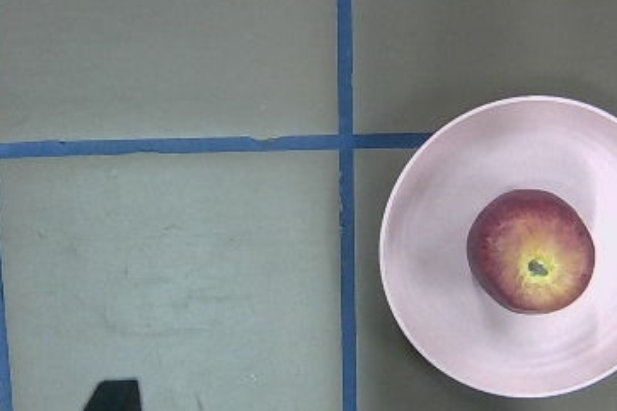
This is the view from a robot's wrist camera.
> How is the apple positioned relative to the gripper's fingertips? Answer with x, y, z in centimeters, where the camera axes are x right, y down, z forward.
(11.0, -1.7, 30.5)
